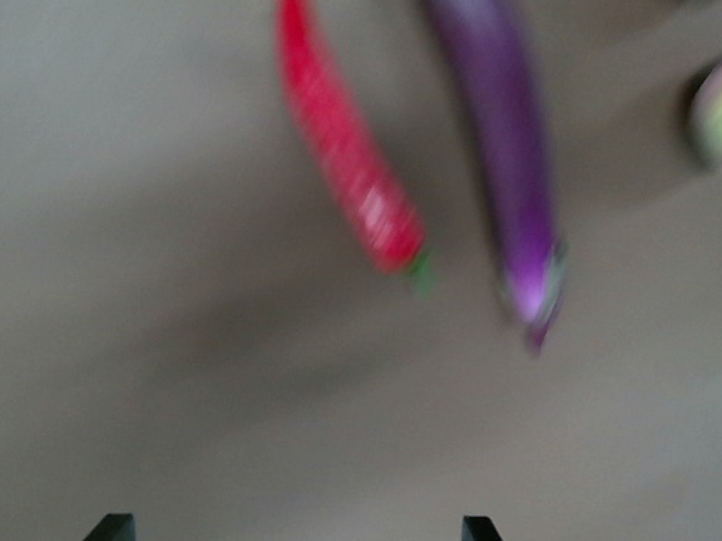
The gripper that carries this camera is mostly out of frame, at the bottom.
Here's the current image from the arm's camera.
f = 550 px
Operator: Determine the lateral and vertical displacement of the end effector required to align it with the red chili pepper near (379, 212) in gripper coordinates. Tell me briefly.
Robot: It's 3.4 centimeters right and 10.8 centimeters up.
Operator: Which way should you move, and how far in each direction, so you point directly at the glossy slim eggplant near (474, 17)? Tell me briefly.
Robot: Jog 7.8 centimeters right and 19.9 centimeters up.
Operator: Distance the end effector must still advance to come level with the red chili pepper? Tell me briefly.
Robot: 14.5 centimeters along the approach axis.
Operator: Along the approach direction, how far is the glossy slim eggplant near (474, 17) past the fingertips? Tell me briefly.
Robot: Close to 12.0 centimeters.
